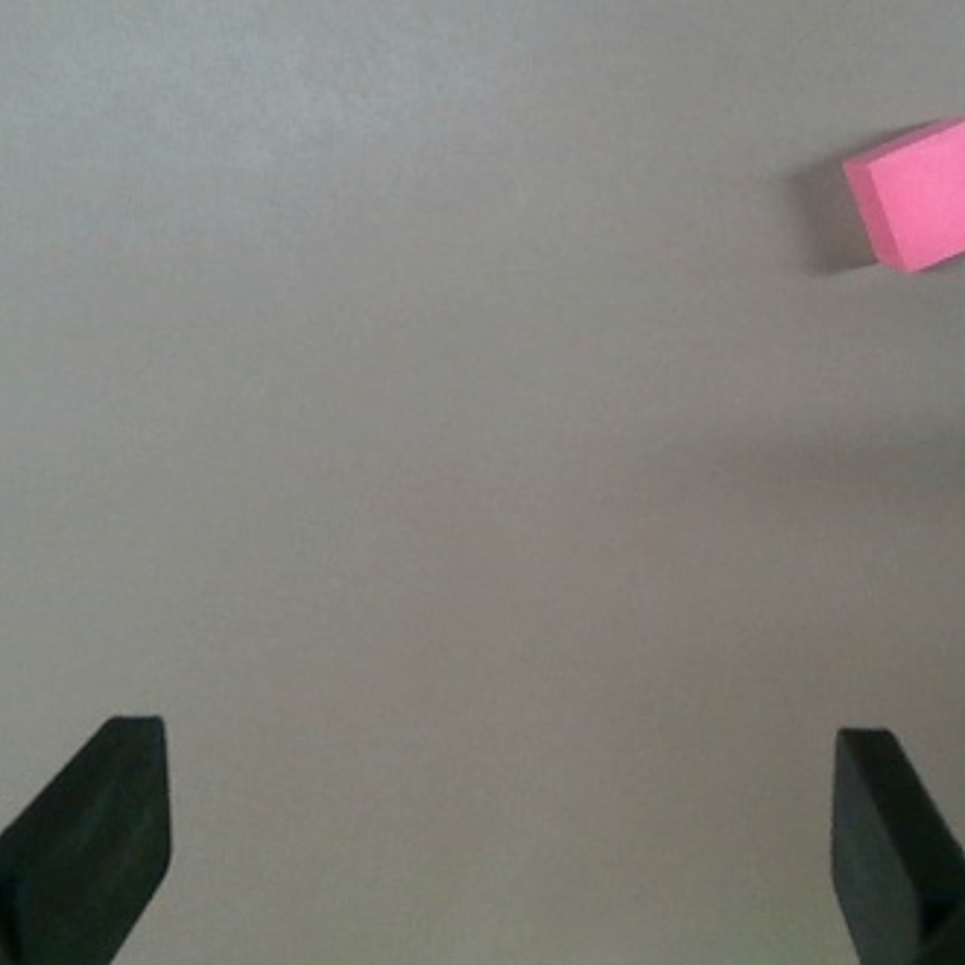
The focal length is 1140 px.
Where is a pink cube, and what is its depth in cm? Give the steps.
Location: (931, 191)
Edge pixels: (909, 132), (954, 256)
Apparent size = sqrt((954 - 909)^2 + (256 - 132)^2) = 132 px
Actual size: about 6.5 cm
Distance from the camera = focal length * actual size / apparent size = 1140 * 6.5 / 132 = 56.1 cm
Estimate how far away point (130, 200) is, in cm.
62.8
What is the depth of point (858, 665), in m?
0.66
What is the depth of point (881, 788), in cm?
13.1
